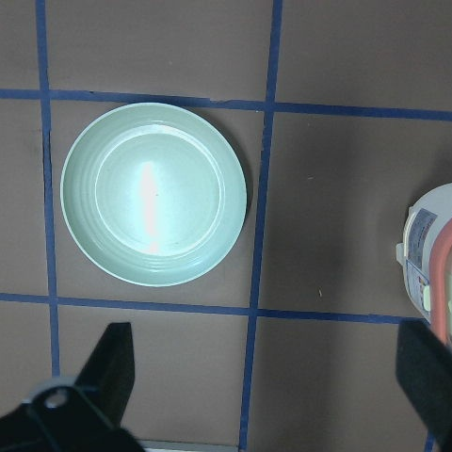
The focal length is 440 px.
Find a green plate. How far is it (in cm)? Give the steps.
Position in the image: (153, 187)
Endpoints: (61, 194), (246, 194)
Span in the image = 246 - 61 = 185 px
Actual span ≈ 20.3 cm
Depth = focal length · actual span / span in the image = 440 · 20.3 / 185 = 48.3 cm
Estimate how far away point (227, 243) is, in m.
0.492
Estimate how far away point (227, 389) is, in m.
0.533
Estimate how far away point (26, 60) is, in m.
0.469
